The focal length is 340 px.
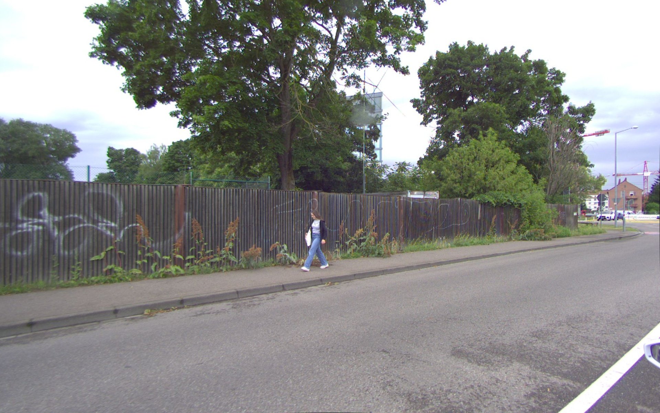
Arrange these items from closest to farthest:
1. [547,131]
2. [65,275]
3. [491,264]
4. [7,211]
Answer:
[7,211]
[65,275]
[491,264]
[547,131]

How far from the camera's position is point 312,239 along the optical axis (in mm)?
8908

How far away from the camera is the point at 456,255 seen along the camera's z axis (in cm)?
1110

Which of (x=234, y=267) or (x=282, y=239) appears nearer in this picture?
(x=234, y=267)

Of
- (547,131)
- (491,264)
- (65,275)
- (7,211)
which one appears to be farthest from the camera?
(547,131)

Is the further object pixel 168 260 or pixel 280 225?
pixel 280 225

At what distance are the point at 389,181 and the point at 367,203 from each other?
78.1ft

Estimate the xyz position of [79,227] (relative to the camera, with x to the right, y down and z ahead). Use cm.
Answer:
(-530, 37, 711)

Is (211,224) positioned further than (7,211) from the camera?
Yes

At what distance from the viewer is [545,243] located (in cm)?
1551

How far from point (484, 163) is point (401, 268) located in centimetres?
1648

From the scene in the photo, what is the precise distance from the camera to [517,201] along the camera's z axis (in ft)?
63.1

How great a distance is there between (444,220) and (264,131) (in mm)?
9758

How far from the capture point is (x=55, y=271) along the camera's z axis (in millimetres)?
6802

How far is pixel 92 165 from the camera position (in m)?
11.3

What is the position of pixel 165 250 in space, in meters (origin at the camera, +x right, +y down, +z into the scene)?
(-3.97, 0.96, 8.05)

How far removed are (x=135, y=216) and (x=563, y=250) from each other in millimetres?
14444

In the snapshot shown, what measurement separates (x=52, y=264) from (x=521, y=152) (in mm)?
27363

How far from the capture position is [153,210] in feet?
26.1

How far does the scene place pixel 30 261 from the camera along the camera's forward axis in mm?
6606

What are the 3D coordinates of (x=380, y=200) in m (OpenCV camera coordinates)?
(1.78, -0.29, 12.50)

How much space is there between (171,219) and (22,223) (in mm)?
2653

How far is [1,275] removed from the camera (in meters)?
6.39
